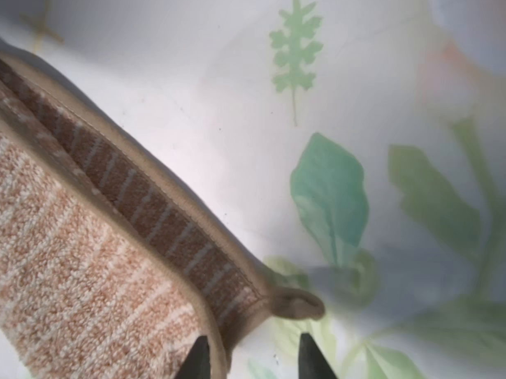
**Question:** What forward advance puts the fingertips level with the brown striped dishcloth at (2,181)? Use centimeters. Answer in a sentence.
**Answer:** The approach-axis offset between the TCP and the brown striped dishcloth at (2,181) is 7.3 centimeters.

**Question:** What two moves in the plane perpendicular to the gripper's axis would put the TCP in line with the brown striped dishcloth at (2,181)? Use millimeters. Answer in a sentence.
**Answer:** The sideways and vertical offset from the gripper's axis to the brown striped dishcloth at (2,181) is 134 millimeters left and 23 millimeters up.

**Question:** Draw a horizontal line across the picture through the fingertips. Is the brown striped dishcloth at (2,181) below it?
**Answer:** No.

